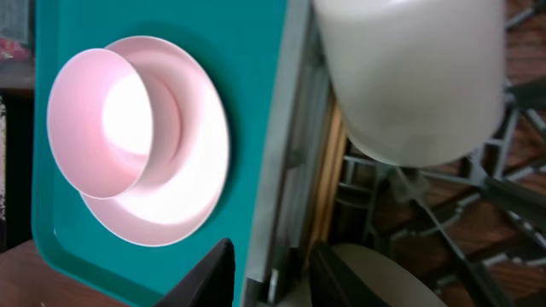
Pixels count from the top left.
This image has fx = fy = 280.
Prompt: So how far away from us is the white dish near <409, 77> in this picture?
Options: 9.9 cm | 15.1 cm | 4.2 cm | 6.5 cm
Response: 9.9 cm

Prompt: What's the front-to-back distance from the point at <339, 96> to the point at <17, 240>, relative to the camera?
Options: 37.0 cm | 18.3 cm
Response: 18.3 cm

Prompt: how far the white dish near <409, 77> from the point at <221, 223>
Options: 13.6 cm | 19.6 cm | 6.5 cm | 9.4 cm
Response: 19.6 cm

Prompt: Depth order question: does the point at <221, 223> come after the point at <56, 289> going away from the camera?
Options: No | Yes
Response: No

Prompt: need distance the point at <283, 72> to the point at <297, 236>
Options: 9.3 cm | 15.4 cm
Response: 9.3 cm

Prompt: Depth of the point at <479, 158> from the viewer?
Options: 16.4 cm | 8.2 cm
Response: 16.4 cm

